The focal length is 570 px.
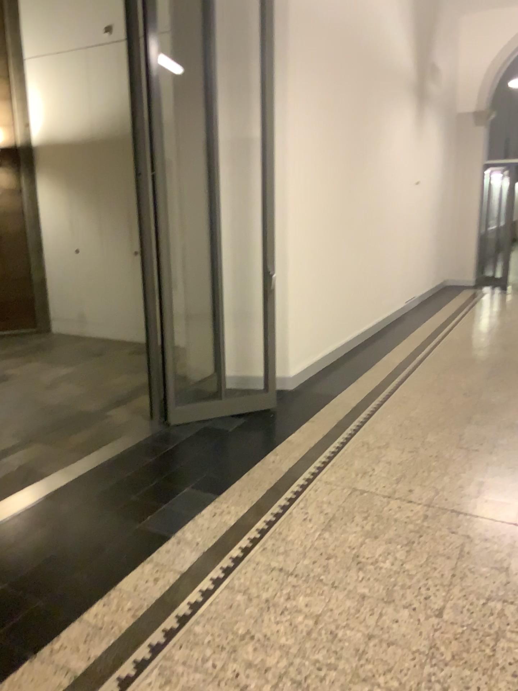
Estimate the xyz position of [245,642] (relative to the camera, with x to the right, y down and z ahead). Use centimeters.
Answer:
(-4, 105, 197)

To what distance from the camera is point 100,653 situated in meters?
1.93

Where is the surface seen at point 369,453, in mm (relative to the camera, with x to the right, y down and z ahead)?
(679, 703, 3465)

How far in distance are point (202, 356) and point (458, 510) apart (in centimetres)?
251

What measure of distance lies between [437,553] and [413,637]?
0.54m

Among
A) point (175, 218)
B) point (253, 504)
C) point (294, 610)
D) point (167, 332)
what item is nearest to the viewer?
point (294, 610)

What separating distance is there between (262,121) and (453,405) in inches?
97.0

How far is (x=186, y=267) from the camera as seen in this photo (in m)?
4.76

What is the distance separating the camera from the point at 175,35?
4336 millimetres

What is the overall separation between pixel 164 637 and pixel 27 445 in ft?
6.47

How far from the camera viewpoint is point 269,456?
3434 millimetres

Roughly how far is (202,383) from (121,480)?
1.38m

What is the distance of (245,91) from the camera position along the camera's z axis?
4254mm

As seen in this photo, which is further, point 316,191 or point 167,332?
point 316,191

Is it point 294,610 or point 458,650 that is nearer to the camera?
point 458,650

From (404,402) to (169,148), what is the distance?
2700 mm

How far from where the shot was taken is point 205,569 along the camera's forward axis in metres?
2.37

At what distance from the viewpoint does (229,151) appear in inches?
172

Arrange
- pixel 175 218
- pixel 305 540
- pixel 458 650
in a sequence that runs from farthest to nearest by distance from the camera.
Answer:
pixel 175 218 → pixel 305 540 → pixel 458 650

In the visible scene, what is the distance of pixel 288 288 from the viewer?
14.9ft

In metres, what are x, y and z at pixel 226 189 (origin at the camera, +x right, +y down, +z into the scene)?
(-0.24, -1.16, 4.43)

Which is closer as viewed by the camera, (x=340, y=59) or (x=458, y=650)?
(x=458, y=650)

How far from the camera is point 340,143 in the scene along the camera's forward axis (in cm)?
497
